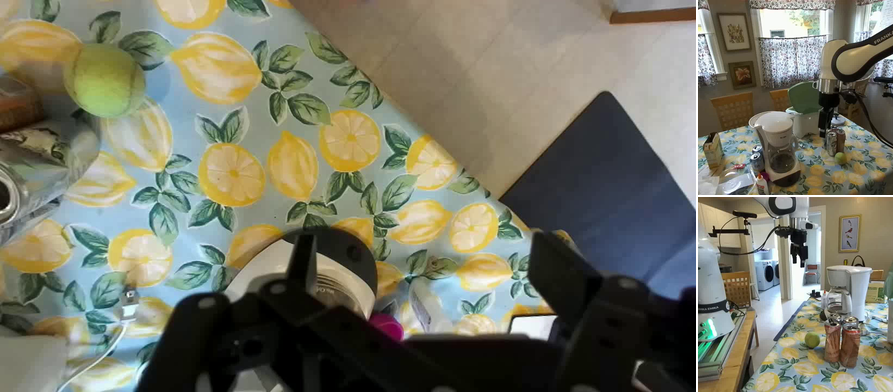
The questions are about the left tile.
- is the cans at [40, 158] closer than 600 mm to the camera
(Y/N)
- Y.
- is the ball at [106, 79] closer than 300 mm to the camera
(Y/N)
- N.
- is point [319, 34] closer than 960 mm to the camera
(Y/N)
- Y.
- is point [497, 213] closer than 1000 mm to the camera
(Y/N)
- Y.
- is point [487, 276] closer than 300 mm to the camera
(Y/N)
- N.
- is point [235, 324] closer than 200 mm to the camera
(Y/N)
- Y.
